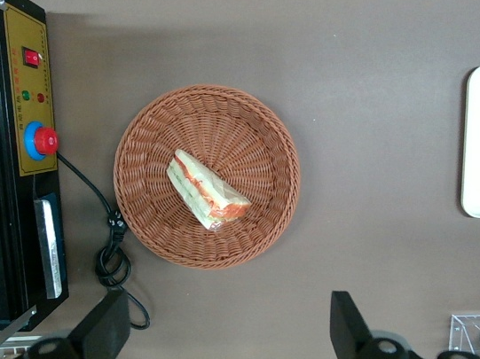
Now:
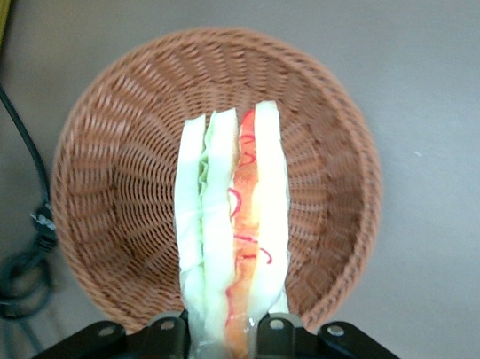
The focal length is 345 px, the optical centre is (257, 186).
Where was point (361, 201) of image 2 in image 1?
[286, 156]
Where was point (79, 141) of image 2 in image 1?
[124, 171]
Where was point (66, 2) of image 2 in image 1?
[83, 91]
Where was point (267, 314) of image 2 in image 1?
moved
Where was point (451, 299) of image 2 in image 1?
[356, 194]
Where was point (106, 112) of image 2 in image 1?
[133, 150]
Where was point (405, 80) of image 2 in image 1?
[294, 80]
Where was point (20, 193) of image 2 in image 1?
[91, 213]
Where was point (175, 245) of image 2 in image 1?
[194, 213]
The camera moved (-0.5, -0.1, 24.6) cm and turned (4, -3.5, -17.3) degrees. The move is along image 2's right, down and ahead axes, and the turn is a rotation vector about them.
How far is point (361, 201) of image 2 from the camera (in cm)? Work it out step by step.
In image 1: (286, 156)
Lens distortion: small
With the camera's turn undone = (286, 156) rotated by (-4, 3.5, 17.3) degrees = (311, 193)
Parallax in x = 311 - 361 = -50 px
Pixels from centre = 311 - 257 = 54 px
Depth = (focal length × move right - pixels from centre × move ahead) / parallax = (345 × (-0.5) - 54 × 24.6) / (-50) = (-172.5 - 1328.4) / (-50) = -1500.9 / (-50) = 30.0 cm
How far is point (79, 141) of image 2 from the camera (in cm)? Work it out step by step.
In image 1: (124, 171)
Lens distortion: small
With the camera's turn undone = (124, 171) rotated by (-4, 3.5, 17.3) degrees = (154, 160)
Parallax in x = 154 - 79 = 75 px
Pixels from centre = 154 - 257 = -103 px
Depth = (focal length × move right - pixels from centre × move ahead) / parallax = (345 × (-0.5) - (-103) × 24.6) / 75 = (-172.5 - (-2533.8)) / 75 = 2361.3 / 75 = 31.5 cm
